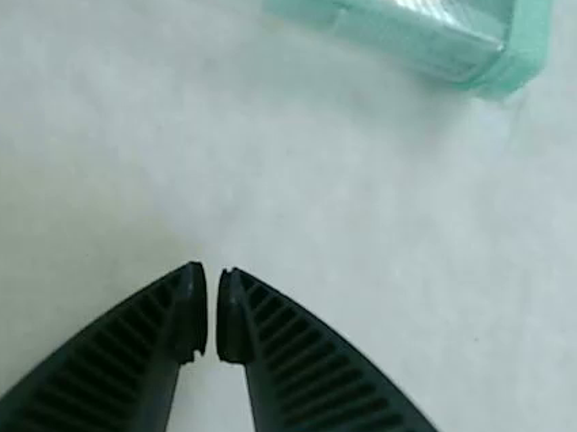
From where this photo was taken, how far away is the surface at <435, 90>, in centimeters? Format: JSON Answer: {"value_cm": 20.2}
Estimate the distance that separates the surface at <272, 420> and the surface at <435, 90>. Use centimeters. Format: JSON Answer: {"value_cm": 13.9}
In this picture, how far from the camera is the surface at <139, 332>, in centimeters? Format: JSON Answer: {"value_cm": 11.6}
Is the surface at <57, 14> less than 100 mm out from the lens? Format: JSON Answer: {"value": false}
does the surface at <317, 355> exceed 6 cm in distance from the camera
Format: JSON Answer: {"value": true}
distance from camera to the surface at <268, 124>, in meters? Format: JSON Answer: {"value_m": 0.187}
